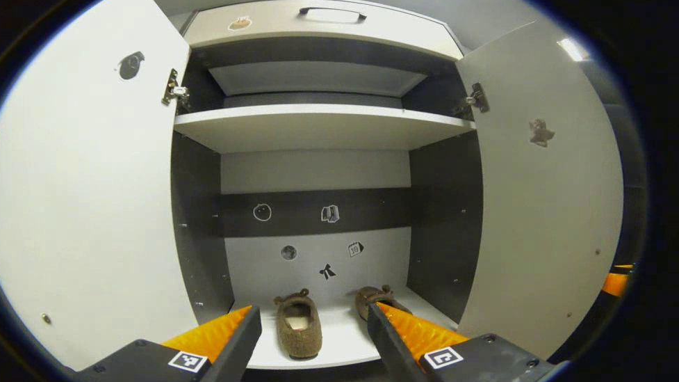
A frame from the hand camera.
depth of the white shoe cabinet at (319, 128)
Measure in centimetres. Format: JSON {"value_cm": 37.0}
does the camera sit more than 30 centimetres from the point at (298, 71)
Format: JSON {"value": true}
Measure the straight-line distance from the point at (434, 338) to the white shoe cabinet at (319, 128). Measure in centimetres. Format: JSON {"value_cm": 36.4}
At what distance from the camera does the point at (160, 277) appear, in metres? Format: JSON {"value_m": 0.177}
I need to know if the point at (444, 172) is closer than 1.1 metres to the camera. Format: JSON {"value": true}
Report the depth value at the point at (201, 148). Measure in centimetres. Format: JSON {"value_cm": 37.2}
